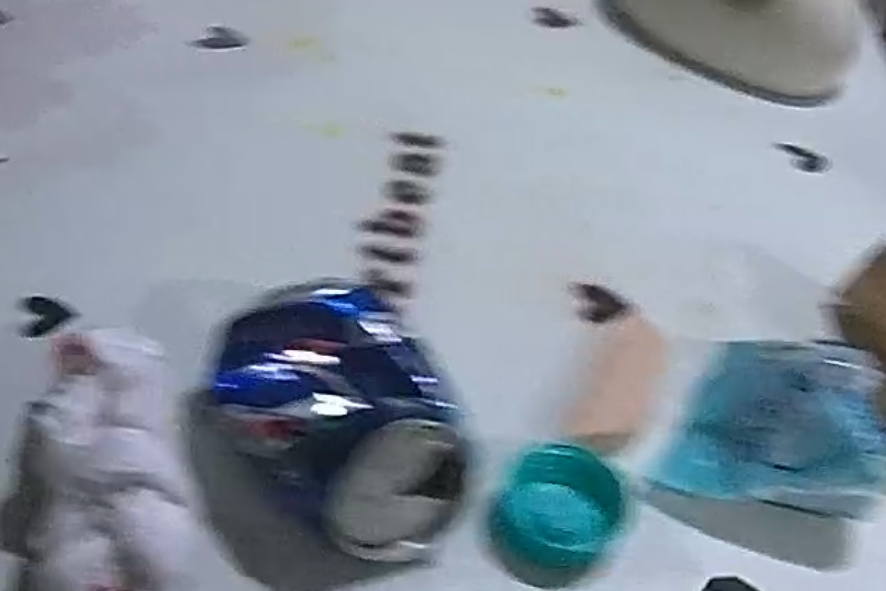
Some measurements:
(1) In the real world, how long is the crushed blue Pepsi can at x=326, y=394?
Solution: approximately 10.6 cm
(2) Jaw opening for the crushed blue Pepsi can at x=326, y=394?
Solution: approximately 7.4 cm
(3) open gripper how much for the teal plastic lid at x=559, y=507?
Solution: approximately 4.7 cm
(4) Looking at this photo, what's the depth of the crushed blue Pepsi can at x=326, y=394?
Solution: approximately 35.8 cm
